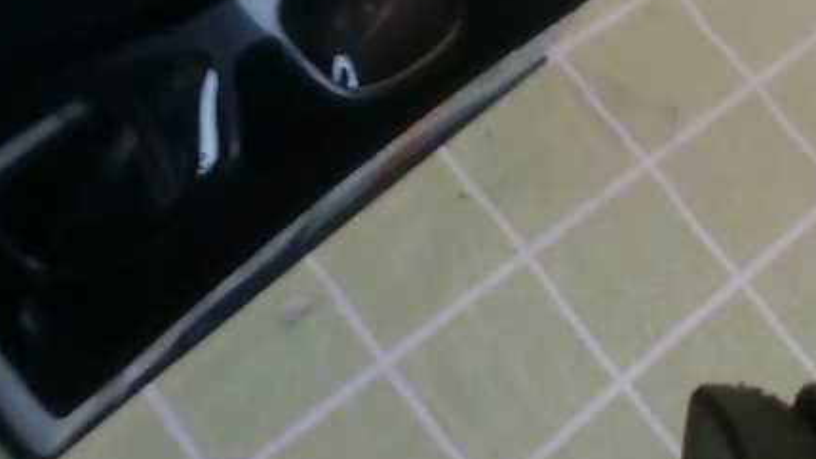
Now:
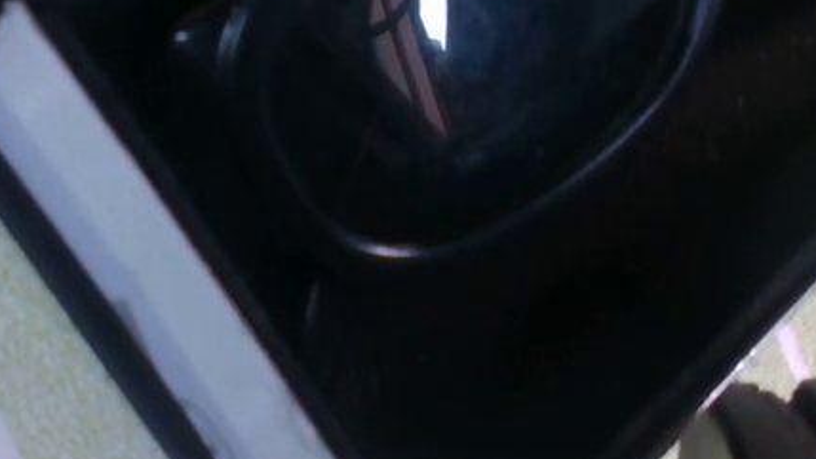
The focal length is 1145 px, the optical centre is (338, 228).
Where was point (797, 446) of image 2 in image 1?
on the gripper
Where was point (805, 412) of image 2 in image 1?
on the gripper
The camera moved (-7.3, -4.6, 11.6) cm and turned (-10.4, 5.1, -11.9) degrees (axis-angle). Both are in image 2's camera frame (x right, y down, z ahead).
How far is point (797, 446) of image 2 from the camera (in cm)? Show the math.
Same point in image 1: it moves with the camera, so can't triangulate
Depth by eye ≈ 9.6 cm
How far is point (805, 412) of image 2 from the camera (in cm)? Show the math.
Same point in image 1: it moves with the camera, so can't triangulate
Depth by eye ≈ 10.4 cm
